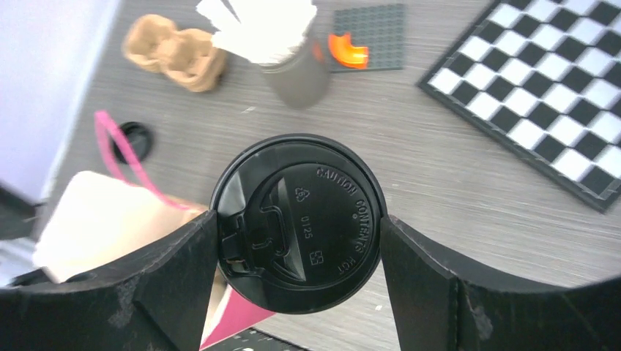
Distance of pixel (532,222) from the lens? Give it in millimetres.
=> 459 mm from the camera.
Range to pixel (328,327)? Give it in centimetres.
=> 50.3 cm or so.
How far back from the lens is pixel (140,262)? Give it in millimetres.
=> The depth is 85 mm.
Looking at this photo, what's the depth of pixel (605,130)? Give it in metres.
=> It's 0.441 m away.
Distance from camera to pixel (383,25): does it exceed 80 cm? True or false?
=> False.
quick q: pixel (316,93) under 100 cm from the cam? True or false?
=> True.
